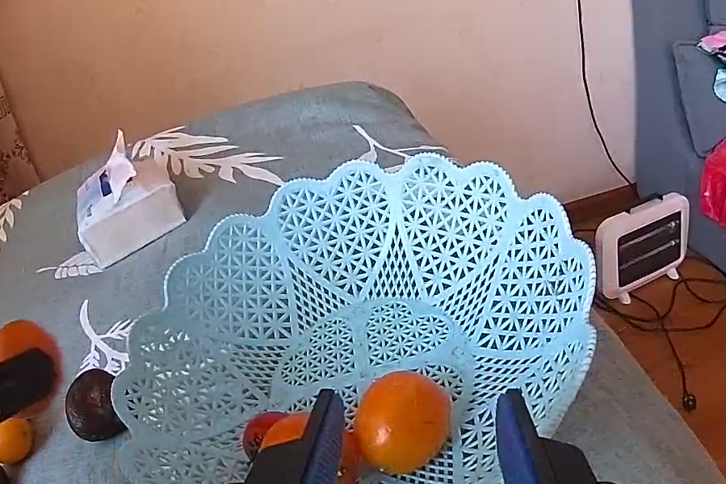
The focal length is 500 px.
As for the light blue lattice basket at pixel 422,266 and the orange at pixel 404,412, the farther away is the light blue lattice basket.
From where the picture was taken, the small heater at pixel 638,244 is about 120 cm away.
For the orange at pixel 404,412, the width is 4 cm.
